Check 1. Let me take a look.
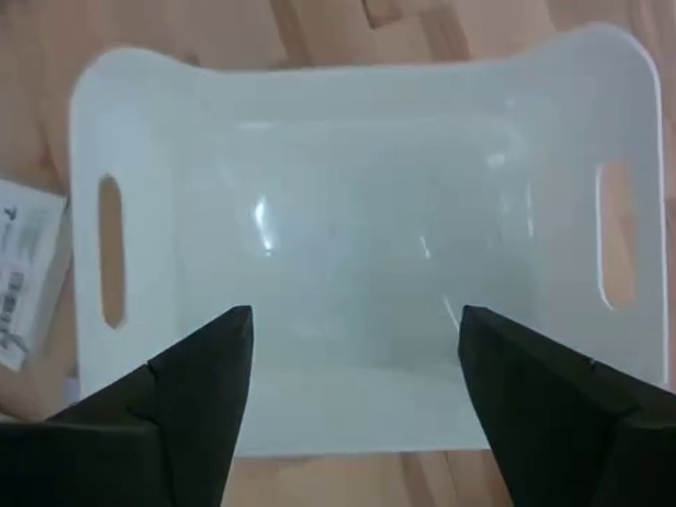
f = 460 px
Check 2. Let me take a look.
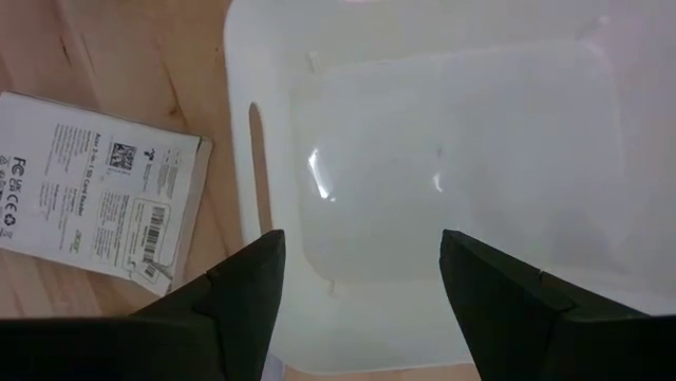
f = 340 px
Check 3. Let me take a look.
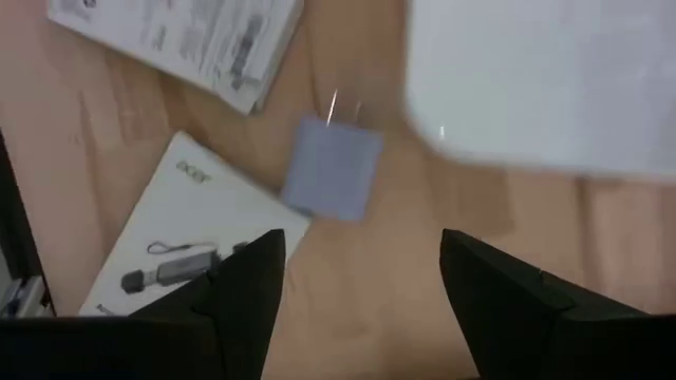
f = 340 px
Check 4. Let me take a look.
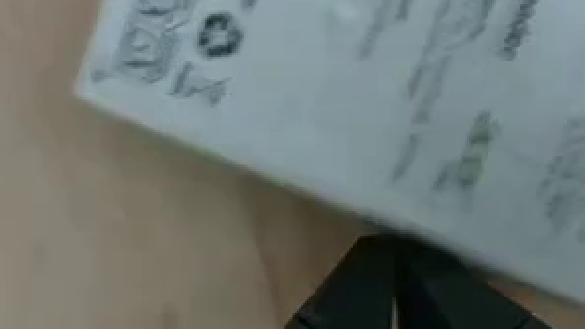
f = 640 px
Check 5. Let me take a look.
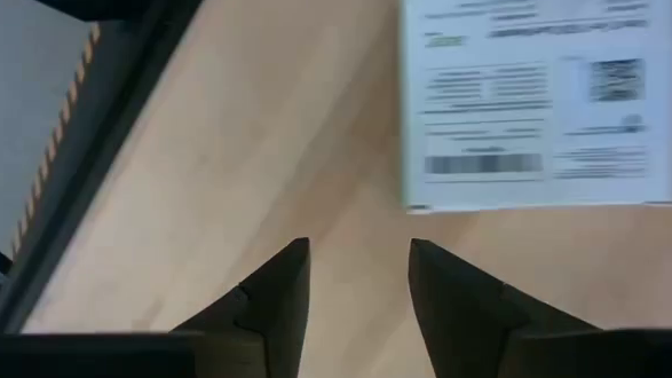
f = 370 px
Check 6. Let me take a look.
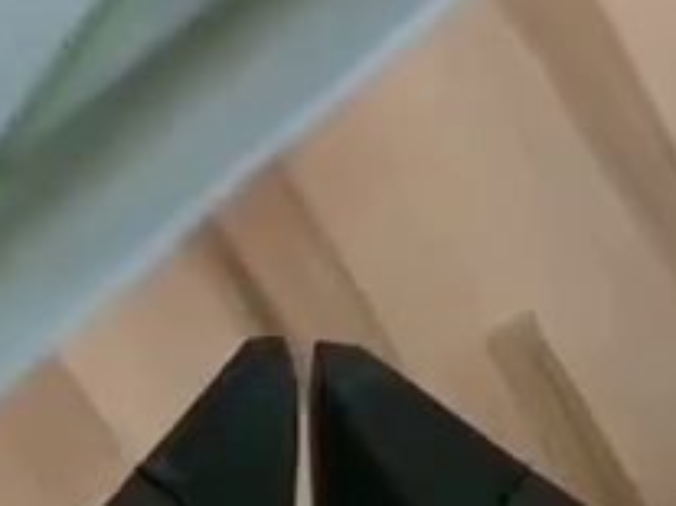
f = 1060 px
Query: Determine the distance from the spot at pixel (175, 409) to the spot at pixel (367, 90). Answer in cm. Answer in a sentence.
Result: I'd say 7.6cm.
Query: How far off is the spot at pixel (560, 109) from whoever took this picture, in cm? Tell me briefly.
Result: Approximately 22.3cm.
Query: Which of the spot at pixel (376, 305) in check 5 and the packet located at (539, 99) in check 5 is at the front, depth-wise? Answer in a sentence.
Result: The packet located at (539, 99) in check 5 is in front.
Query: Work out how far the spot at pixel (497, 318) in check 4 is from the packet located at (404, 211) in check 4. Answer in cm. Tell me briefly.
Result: Somewhere around 2.0cm.
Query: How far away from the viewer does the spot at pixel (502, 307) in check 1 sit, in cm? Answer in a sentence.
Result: Its depth is about 23.3cm.
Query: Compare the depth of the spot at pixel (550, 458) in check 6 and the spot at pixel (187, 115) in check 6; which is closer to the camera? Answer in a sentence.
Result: It looks like the spot at pixel (187, 115) in check 6 is nearer.
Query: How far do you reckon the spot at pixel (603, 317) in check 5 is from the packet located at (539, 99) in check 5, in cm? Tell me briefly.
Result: Approximately 8.3cm.
